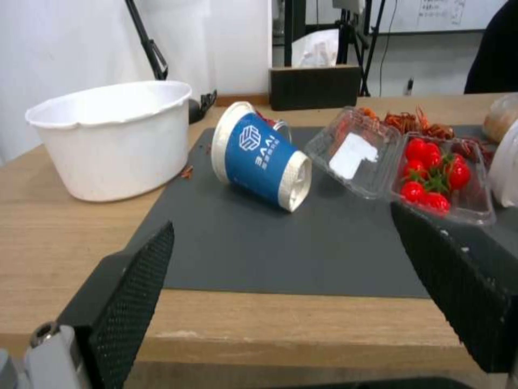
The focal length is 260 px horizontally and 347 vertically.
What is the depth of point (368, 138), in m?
0.431
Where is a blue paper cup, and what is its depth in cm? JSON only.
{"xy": [259, 156], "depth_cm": 31.9}
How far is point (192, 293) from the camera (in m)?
0.243
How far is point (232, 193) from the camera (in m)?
0.375
